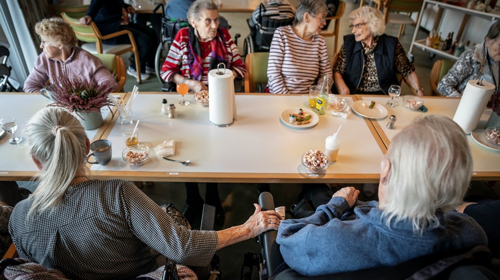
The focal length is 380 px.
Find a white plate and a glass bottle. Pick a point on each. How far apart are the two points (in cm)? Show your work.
White plate: at (368, 111), depth ≈ 204.9 cm
Glass bottle: at (323, 97), depth ≈ 199.0 cm
Offset in the image plane ≈ 26.6 cm
Depth offset = 204.9 - 199.0 = 5.9 cm
Distance = √(offset in the image plane² + depth offset²) = √(26.6² + 5.9²) = 27.2 cm
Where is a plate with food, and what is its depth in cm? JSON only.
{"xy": [299, 117], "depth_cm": 193.4}
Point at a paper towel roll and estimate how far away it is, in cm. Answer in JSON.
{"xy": [221, 97], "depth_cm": 182.1}
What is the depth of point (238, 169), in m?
1.619
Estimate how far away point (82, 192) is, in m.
1.219
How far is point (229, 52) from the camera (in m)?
2.498
